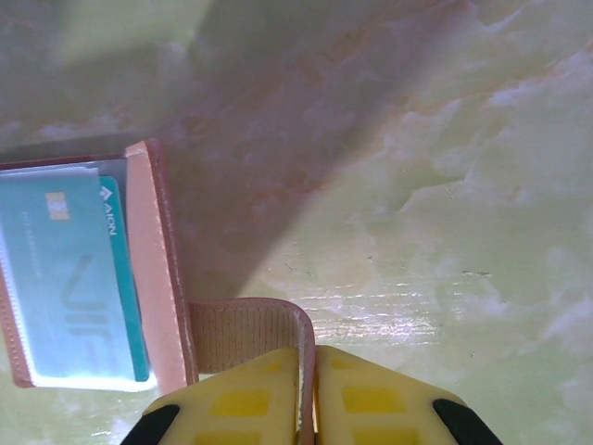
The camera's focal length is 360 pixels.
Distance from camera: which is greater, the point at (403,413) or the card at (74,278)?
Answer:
The card at (74,278).
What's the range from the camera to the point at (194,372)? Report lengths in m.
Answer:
0.139 meters.
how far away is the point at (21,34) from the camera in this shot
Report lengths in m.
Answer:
0.143 meters.
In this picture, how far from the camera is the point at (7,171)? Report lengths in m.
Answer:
0.139 meters.
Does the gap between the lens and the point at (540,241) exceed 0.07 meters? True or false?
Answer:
True.
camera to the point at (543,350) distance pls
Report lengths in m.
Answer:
0.144 meters.
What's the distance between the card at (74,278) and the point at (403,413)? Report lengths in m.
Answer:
0.135 meters.
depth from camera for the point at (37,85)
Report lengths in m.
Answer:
0.146 meters.
